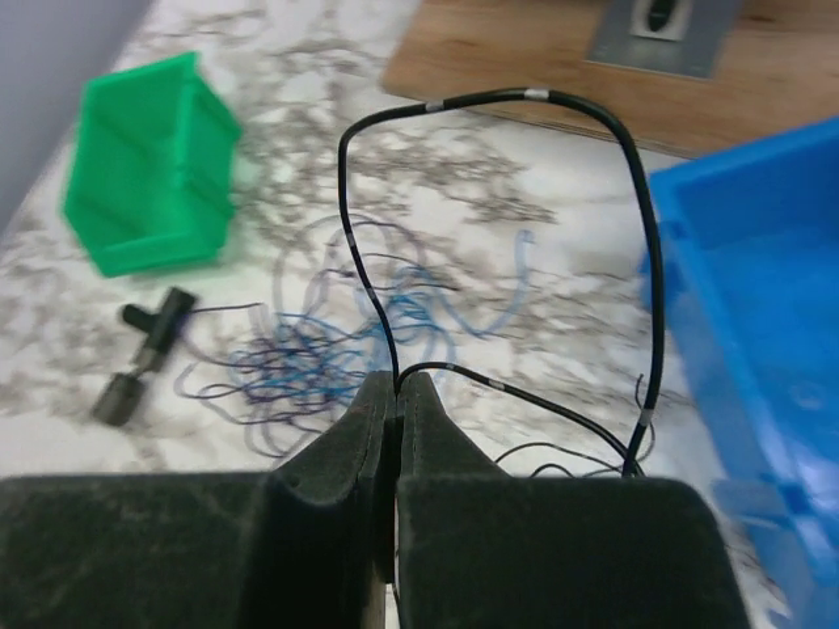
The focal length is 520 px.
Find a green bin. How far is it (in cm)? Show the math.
Pixel: (147, 203)
Edges: (143, 271), (161, 62)
Span in the image = √((161 − 143)² + (271 − 62)²) = 210 px
True span ≈ 18.8 cm
Depth = focal length × true span ÷ span in the image = 520 × 18.8 ÷ 210 = 46.6 cm
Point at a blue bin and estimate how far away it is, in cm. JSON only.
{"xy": [747, 212], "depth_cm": 31.7}
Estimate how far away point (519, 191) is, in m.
0.418
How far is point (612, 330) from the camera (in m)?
0.366
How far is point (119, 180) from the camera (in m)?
0.488
